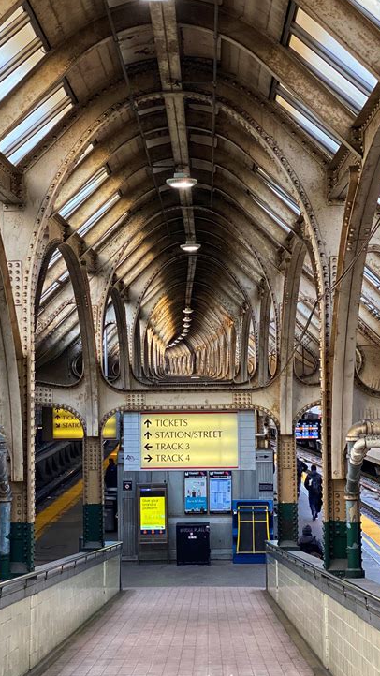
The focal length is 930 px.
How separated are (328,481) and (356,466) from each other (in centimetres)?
150

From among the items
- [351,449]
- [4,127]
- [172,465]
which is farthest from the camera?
[172,465]

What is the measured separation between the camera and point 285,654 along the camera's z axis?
15815 millimetres

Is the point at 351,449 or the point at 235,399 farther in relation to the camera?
the point at 235,399

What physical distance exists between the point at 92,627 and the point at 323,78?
464 inches

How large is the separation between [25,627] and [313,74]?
404 inches

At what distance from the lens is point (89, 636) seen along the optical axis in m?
18.0

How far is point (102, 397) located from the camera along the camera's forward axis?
96.2ft

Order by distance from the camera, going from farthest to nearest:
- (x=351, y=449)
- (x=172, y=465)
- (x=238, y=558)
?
(x=238, y=558)
(x=172, y=465)
(x=351, y=449)

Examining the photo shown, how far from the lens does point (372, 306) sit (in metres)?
26.7

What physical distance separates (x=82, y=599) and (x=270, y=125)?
10.6 metres

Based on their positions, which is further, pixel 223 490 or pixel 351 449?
pixel 223 490

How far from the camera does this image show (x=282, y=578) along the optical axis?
21305 millimetres

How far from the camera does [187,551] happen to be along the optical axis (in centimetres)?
3270

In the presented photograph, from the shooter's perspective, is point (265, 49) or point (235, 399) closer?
point (265, 49)

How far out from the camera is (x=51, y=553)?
3411 centimetres

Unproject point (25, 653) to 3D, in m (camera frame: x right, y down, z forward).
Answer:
(-2.48, 4.77, 14.00)

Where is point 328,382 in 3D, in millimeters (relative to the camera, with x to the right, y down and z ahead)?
(2949, 950, 19777)

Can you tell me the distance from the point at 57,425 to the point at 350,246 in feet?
57.3

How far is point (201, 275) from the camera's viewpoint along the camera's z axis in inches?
1901

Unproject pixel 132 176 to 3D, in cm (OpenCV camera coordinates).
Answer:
(-169, -473, 2716)

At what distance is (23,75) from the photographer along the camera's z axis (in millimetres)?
16465

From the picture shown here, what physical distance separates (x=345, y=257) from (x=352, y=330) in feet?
6.86
